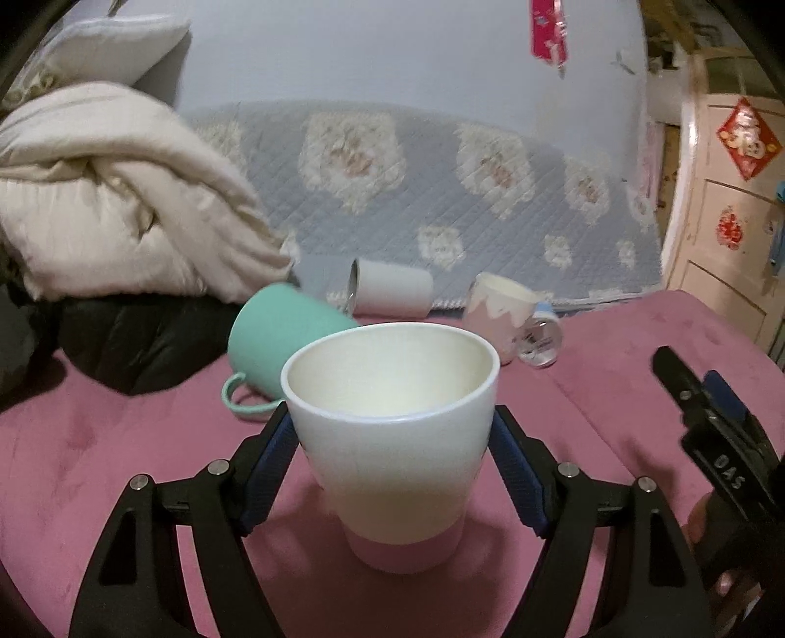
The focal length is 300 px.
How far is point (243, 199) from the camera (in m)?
0.299
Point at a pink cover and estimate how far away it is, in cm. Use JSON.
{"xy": [317, 572], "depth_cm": 12.0}
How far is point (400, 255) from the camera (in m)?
0.509
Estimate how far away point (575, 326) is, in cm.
47.9
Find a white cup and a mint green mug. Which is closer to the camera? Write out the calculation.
White cup: pixel (500, 304), depth ≈ 30.9 cm
Mint green mug: pixel (279, 320), depth ≈ 20.1 cm
Comparison: 20.1 < 30.9
Closer: mint green mug
